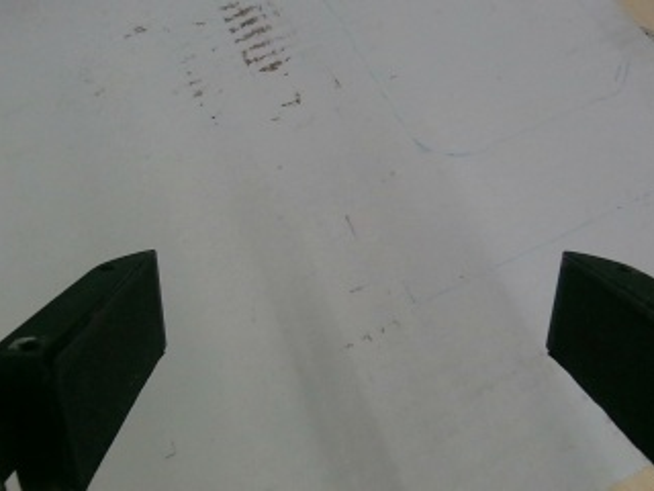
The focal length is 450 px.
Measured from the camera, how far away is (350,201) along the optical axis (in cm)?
27.4

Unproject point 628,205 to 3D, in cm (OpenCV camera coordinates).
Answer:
(18.7, -2.5, 28.0)

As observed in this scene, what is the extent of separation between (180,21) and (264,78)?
82 mm

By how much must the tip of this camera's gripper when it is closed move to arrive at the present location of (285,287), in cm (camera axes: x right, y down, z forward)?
(-3.0, 1.8, 14.1)

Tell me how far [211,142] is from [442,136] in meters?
0.151

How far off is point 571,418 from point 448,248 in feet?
0.358

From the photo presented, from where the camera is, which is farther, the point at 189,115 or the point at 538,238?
the point at 189,115

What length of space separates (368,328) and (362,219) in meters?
0.065

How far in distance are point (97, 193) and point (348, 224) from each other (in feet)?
0.514

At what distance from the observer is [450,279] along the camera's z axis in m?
0.259

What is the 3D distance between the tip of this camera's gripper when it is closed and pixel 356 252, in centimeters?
15.1

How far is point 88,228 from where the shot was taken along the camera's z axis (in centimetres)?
26.2

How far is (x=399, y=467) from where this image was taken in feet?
0.734

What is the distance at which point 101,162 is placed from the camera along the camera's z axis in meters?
0.278

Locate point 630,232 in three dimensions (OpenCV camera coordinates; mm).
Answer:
(184, -8, 274)

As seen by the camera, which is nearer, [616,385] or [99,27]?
[616,385]

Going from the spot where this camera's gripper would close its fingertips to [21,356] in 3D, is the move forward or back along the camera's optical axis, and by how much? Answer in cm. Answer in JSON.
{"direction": "back", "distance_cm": 5.4}

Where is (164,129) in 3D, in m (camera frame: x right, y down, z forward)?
(-0.107, -0.076, 0.288)

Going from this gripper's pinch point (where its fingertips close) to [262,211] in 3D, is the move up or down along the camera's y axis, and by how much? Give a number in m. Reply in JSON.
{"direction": "up", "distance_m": 0.027}

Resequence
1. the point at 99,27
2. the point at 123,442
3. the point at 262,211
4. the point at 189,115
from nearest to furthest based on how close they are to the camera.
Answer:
1. the point at 123,442
2. the point at 262,211
3. the point at 189,115
4. the point at 99,27

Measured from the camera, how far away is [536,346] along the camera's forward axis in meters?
0.247

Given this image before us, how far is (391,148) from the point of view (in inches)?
11.37

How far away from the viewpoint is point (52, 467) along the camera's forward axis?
6.4 centimetres

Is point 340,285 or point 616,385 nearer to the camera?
point 616,385

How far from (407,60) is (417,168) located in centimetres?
8.7

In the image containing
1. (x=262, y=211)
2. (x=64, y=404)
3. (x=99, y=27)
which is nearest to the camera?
(x=64, y=404)

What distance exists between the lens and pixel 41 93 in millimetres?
295
